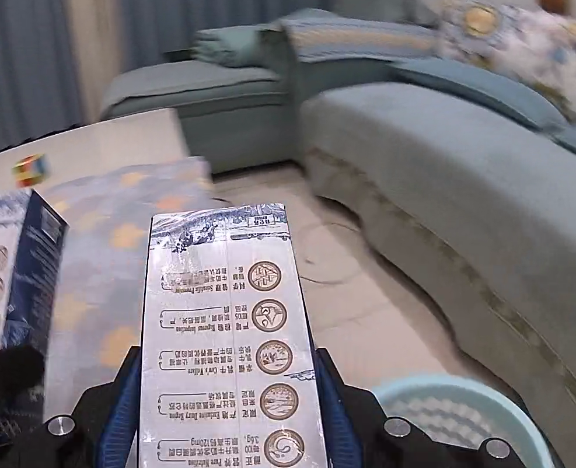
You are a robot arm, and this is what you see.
Depth comparison between pixel 508,276 and pixel 63,58: which is farther?
Answer:
Looks like pixel 63,58.
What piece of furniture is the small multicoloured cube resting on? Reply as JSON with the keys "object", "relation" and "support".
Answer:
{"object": "small multicoloured cube", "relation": "on", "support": "table"}
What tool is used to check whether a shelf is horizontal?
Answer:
A spirit level
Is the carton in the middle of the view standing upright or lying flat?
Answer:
It is standing upright.
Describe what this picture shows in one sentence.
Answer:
A gripper is at a printed carton in a living room with a covered sofa, a patterned table covering and a pale basket in view.
Find which of pixel 145,327 and the light blue trash basket at 464,416 lies farther from the camera.
Answer:
It's the light blue trash basket at 464,416.
